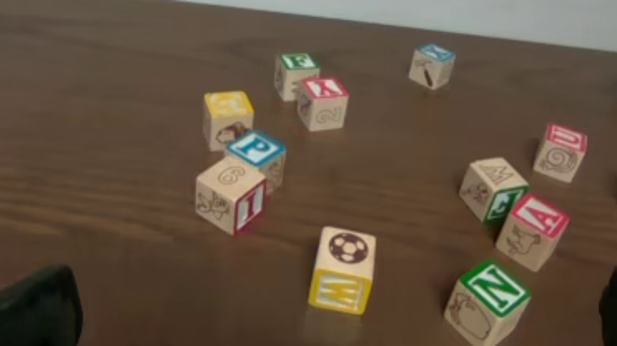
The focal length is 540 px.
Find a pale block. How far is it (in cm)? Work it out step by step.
Location: (230, 185)
Opposite edges: (199, 174), (258, 212)
Size in pixels = sqrt((258 - 199)**2 + (212 - 174)**2) = 70 px
Actual size ~ 4.3 cm
Depth = focal length * actual size / size in pixels = 540 * 4.3 / 70 = 33.2 cm
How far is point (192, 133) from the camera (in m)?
0.399
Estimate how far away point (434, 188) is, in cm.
38.6
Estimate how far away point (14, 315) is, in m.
0.078
